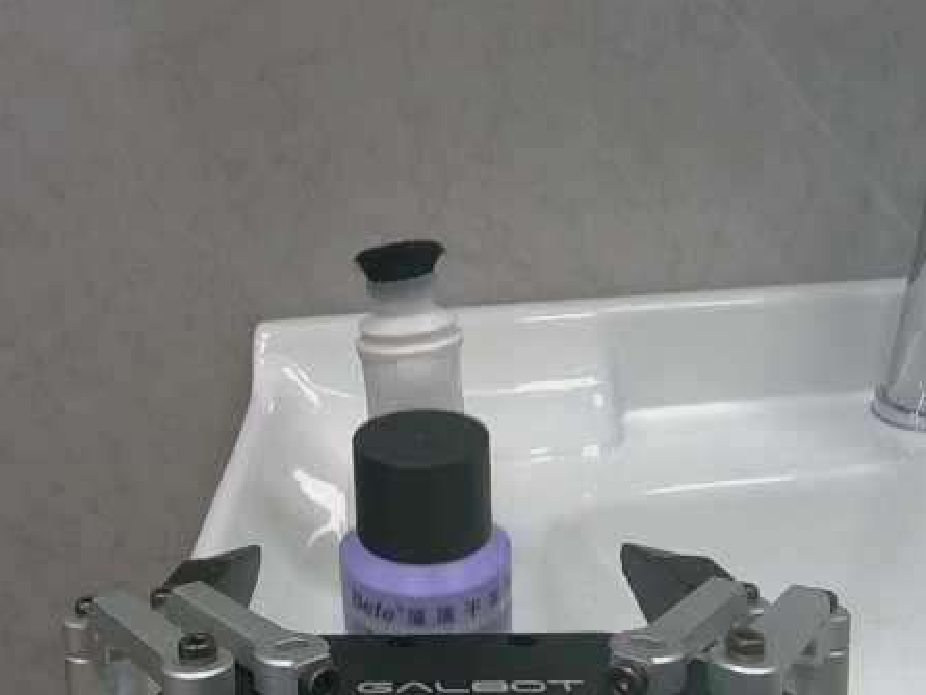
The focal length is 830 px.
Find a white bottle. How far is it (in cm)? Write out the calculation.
Position in the image: (408, 344)
Opposite edges: (358, 330), (455, 325)
Size in the image = √((455 - 358)² + (330 - 325)²) = 97 px
Real size ≈ 3.6 cm
Distance from the camera = focal length · real size / size in the image = 830 · 3.6 / 97 = 30.8 cm
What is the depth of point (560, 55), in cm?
47.6
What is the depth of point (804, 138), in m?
0.50
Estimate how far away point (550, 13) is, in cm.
46.8
